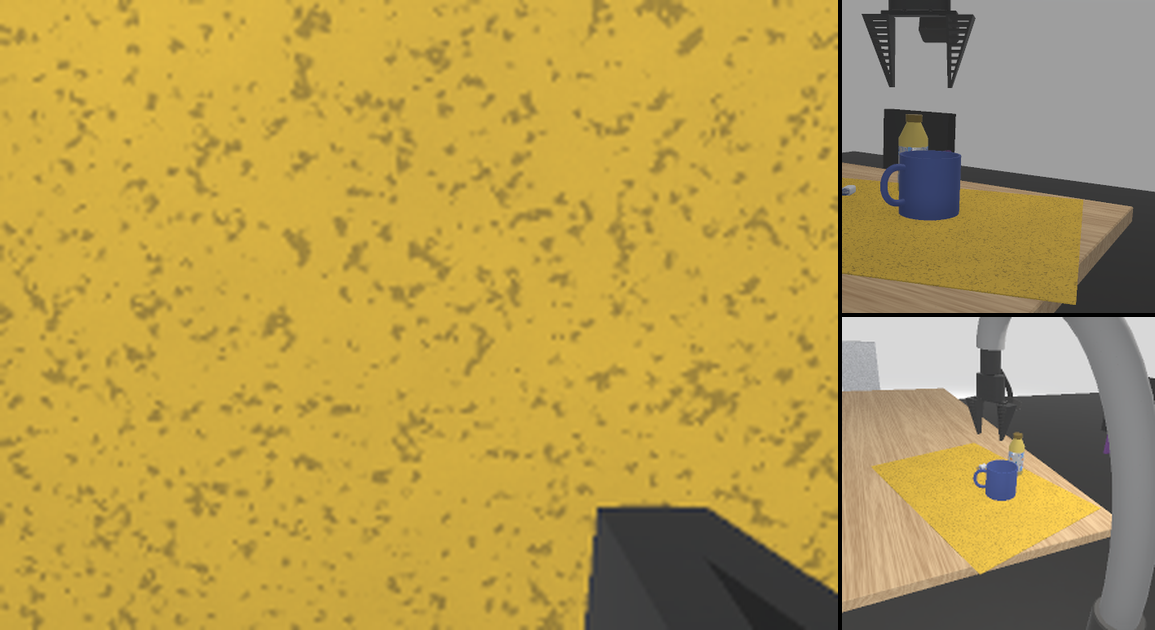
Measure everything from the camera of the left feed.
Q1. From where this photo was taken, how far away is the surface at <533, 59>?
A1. 0.279 m.

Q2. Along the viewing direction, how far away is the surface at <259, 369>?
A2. 0.292 m, roughly.

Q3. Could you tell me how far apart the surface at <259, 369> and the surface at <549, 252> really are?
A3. roughly 0.047 m

